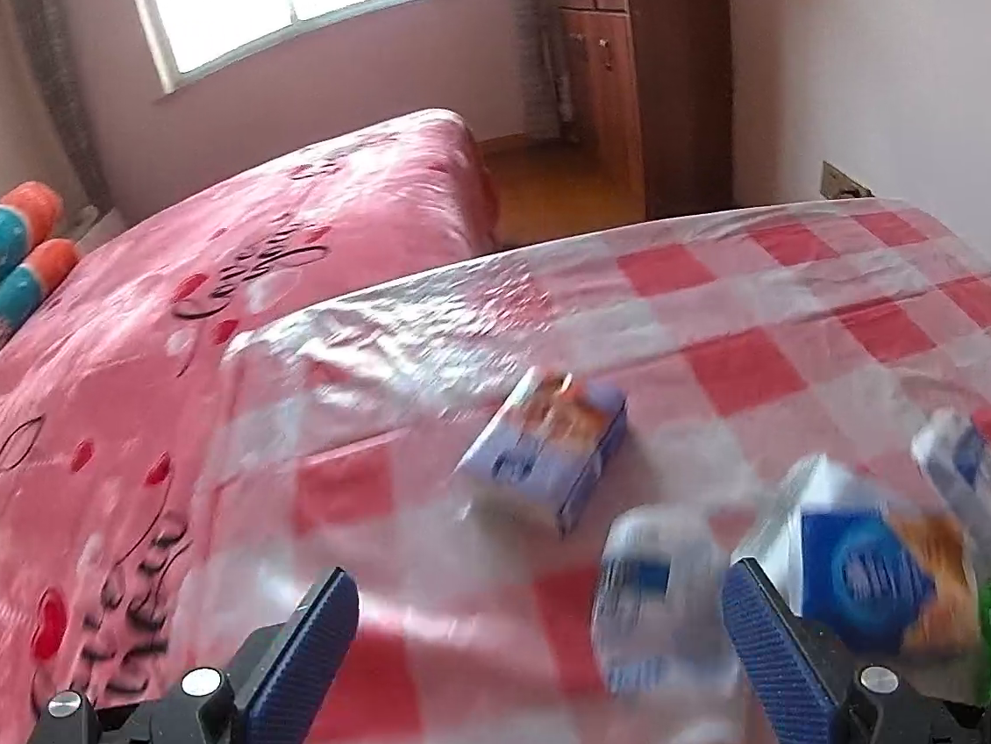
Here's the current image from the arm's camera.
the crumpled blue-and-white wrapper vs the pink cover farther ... the pink cover
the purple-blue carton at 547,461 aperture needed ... 2.2 inches
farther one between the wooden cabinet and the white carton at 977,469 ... the wooden cabinet
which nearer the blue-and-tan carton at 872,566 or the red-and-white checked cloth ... the blue-and-tan carton
